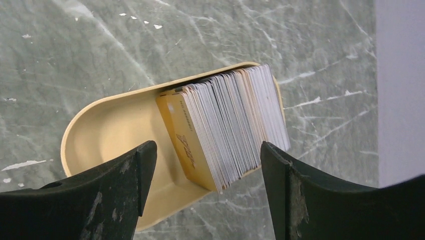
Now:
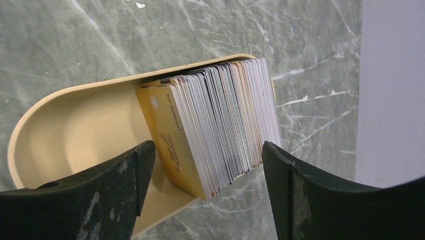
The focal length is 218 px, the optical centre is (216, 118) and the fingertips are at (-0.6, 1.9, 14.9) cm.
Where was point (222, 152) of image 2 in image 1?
[230, 150]
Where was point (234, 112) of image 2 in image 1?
[240, 114]
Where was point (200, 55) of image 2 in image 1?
[211, 65]
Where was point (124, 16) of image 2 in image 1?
[144, 37]
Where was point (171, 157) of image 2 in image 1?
[186, 155]
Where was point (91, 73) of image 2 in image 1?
[119, 85]
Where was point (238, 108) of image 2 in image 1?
[243, 111]
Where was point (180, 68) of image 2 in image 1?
[191, 78]
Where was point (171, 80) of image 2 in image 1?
[183, 89]
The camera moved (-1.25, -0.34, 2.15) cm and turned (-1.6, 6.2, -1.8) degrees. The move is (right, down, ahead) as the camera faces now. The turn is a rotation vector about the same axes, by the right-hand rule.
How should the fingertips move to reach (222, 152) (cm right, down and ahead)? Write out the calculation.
In image 1: (230, 150)
Lens distortion: small
With the camera's turn undone = (230, 150) rotated by (1.6, -6.2, 1.8) degrees = (205, 144)
Shift in x = 205 - 222 = -17 px
Pixels from centre = 205 - 216 = -11 px
Depth = (focal length * move right - pixels from centre * move ahead) / shift = (218 * (-1.25) - (-11) * 2.15) / (-17) = (-272.5 - (-23.65)) / (-17) = -248.85 / (-17) = 14.6 cm
Right of the camera = (x - centre x) * depth / focal length = (222 - 216) * 14.6 / 218 = 0.4 cm
Down from the camera = (y - centre y) * depth / focal length = (152 - 118) * 14.6 / 218 = 2.3 cm
From the fingertips = (right, down, depth) - fingertips = (0.4, 2.3, 14.6) - (-0.6, 1.9, 14.9) = (1.0, 0.4, -0.3) cm
Would closing now pinch that exact spot? yes
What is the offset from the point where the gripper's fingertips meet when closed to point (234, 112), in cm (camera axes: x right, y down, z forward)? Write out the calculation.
In image 1: (240, 114)
Lens distortion: small
With the camera's turn undone = (240, 114) rotated by (1.6, -6.2, 1.8) degrees = (217, 108)
Shift in x = 217 - 234 = -17 px
Pixels from centre = 217 - 216 = 1 px
Depth = (focal length * move right - pixels from centre * move ahead) / shift = (218 * (-1.25) - 1 * 2.15) / (-17) = (-272.5 - 2.15) / (-17) = -274.65 / (-17) = 16.2 cm
Right of the camera = (x - centre x) * depth / focal length = (234 - 216) * 16.2 / 218 = 1.3 cm
Down from the camera = (y - centre y) * depth / focal length = (112 - 118) * 16.2 / 218 = -0.4 cm
From the fingertips = (right, down, depth) - fingertips = (1.3, -0.4, 16.2) - (-0.6, 1.9, 14.9) = (1.9, -2.3, 1.3) cm
Would closing now pinch that exact spot? no
